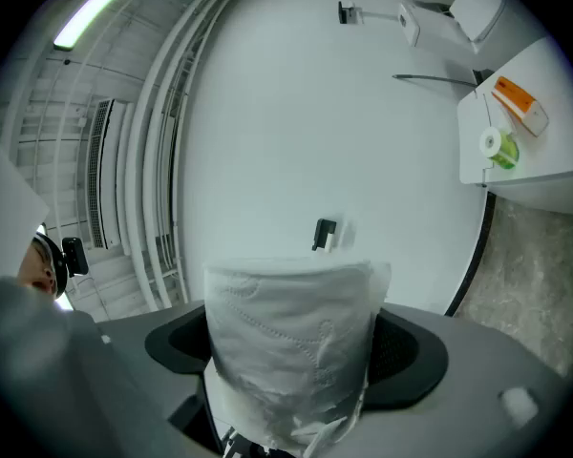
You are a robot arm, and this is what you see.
What depth would a depth sensor at the camera report for the surface at (376, 218)?

70.0 cm

What depth would a depth sensor at the camera report for the holder near (325, 235)?

75.2 cm

What depth would a depth sensor at the camera report for the surface at (184, 221)?

126.2 cm

What depth would a depth sensor at the camera report for the surface at (159, 251)?

122.6 cm

What depth would a depth sensor at the camera report for the surface at (306, 114)?

68.8 cm

What depth would a depth sensor at the camera report for the surface at (402, 150)?

56.5 cm

quick q: the surface at (208, 198) farther from cam than the surface at (164, 242)? Reply YES or NO.

NO

